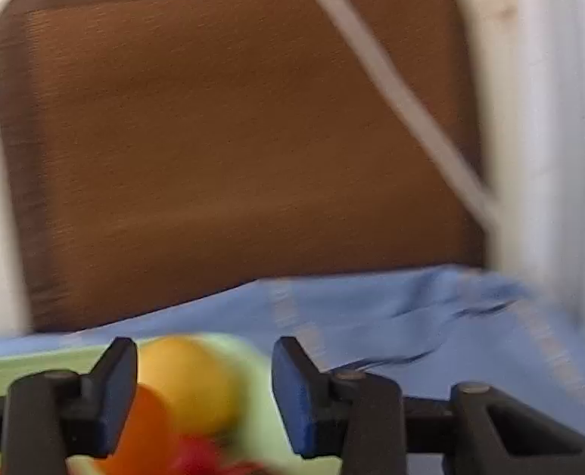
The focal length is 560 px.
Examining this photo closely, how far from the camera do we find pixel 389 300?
16.80 inches

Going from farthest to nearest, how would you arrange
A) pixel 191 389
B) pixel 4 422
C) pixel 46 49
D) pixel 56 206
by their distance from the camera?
1. pixel 56 206
2. pixel 46 49
3. pixel 191 389
4. pixel 4 422

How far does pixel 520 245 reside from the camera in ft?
1.569

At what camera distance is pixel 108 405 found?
0.098m

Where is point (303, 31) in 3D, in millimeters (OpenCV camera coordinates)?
(11, -148, 390)

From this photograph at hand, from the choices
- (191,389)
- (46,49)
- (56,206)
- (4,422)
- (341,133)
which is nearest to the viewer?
(4,422)

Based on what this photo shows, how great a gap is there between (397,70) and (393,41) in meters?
0.022

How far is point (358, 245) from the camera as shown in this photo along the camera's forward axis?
43.5 cm

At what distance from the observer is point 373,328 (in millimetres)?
387

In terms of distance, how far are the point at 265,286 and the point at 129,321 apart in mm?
104

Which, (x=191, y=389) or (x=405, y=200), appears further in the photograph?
(x=405, y=200)

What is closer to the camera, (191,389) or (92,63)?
(191,389)

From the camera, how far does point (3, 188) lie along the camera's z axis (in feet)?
1.219

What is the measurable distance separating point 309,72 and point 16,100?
0.696 feet

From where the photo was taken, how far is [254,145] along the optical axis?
402mm

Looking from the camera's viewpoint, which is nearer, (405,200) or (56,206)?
(56,206)

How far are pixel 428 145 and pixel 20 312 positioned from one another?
34.8 centimetres

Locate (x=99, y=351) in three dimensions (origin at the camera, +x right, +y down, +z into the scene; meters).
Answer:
(-0.103, 0.062, 0.288)

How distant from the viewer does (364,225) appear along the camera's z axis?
0.434m

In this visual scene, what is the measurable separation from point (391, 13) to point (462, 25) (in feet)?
0.224

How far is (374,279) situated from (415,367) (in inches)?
3.99

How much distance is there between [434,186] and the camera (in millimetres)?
442

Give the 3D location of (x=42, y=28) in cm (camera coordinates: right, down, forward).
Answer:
(-17.0, -14.6, 34.5)
